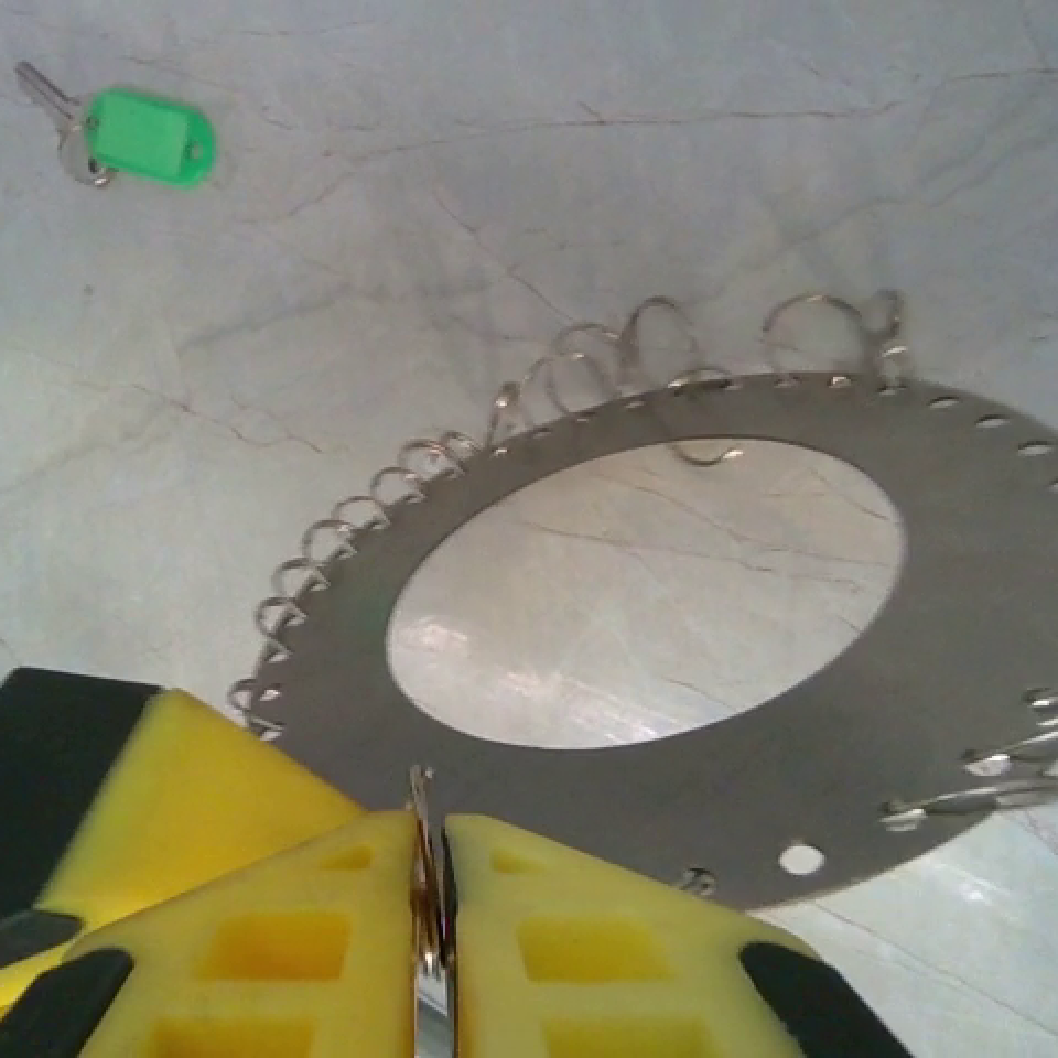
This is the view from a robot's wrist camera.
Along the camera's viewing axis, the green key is 10.2 in out.
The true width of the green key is 0.9 in.
